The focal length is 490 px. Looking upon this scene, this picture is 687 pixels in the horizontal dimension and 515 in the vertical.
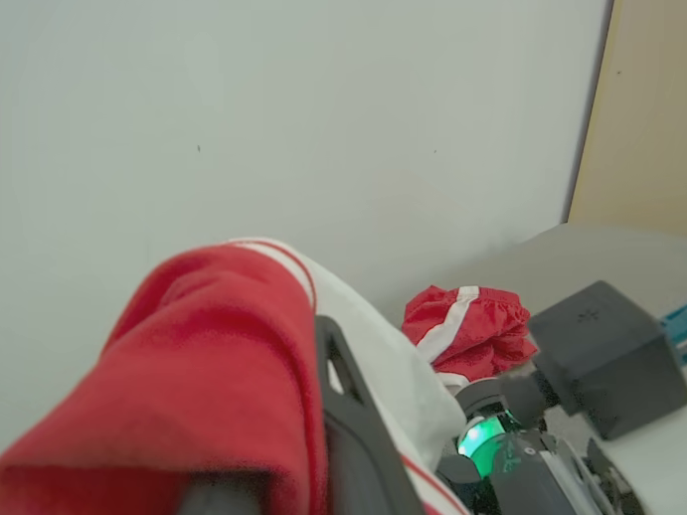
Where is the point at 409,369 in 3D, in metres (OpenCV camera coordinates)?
(0.020, 0.034, 0.147)

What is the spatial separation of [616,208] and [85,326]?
59.31 inches

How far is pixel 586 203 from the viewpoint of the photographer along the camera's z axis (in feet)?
5.171

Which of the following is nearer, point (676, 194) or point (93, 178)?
point (93, 178)

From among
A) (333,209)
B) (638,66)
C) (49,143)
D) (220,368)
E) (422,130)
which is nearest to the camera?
(220,368)

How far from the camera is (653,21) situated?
1391 millimetres

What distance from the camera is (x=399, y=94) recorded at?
884 millimetres

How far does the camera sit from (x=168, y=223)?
58.6 cm

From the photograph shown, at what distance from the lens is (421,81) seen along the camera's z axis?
92.3 cm

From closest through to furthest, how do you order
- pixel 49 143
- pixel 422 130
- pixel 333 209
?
pixel 49 143 → pixel 333 209 → pixel 422 130

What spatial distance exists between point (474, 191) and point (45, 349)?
38.14 inches

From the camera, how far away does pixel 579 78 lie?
1517 mm

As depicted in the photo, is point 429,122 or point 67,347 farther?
point 429,122

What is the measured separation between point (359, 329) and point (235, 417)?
0.070 m

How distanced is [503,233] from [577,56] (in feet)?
1.809

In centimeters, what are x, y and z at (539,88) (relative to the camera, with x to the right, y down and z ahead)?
(49.2, -42.6, 132.2)

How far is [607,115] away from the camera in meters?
1.497

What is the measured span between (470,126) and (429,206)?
7.98 inches

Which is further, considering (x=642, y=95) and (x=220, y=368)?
(x=642, y=95)

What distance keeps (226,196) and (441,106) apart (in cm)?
53.4

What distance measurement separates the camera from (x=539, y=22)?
1226 mm

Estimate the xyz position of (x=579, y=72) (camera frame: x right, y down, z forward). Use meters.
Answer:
(0.671, -0.530, 1.504)

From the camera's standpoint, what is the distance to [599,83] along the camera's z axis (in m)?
1.506
